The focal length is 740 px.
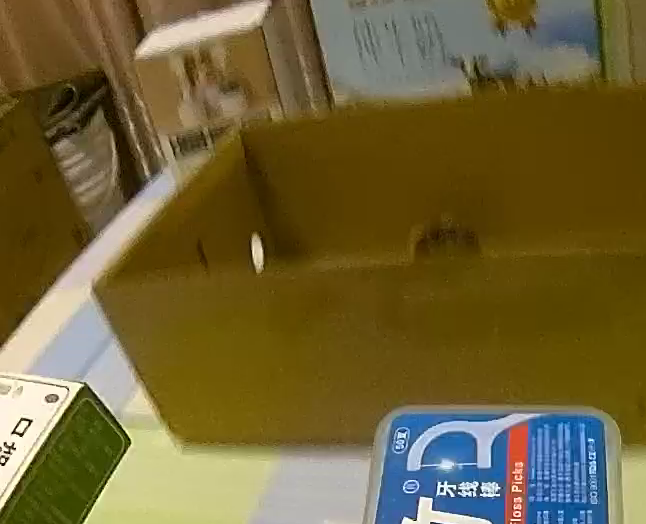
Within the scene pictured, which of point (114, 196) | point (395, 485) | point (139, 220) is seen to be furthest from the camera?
point (114, 196)

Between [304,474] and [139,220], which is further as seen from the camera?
[139,220]

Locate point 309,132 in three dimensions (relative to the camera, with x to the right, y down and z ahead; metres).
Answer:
(-0.012, -0.097, 0.558)

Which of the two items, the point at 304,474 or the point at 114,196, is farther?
the point at 114,196

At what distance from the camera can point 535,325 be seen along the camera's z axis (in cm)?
33.7

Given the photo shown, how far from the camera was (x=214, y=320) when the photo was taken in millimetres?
398

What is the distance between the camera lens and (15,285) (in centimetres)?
136.7

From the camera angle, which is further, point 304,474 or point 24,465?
point 304,474

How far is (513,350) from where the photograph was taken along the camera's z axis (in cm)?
34.9

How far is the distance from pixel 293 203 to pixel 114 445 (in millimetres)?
388

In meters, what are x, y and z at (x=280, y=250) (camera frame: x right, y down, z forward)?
(-0.036, -0.010, 0.628)

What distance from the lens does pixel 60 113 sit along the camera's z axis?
1.619m

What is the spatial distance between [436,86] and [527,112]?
198 millimetres

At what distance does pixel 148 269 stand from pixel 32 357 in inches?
9.78

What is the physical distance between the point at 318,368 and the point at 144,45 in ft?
1.528

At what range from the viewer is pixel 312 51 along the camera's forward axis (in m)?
0.744

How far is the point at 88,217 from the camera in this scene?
1.680 m

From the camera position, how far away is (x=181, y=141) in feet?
2.443

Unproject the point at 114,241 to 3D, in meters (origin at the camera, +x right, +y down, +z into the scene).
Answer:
(-0.225, -0.029, 0.790)

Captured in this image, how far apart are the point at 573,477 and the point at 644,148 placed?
0.408 metres

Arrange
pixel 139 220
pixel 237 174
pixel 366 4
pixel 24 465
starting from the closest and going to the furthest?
pixel 24 465, pixel 237 174, pixel 366 4, pixel 139 220

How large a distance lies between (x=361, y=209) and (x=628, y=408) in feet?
0.947

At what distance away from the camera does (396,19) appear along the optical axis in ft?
2.177
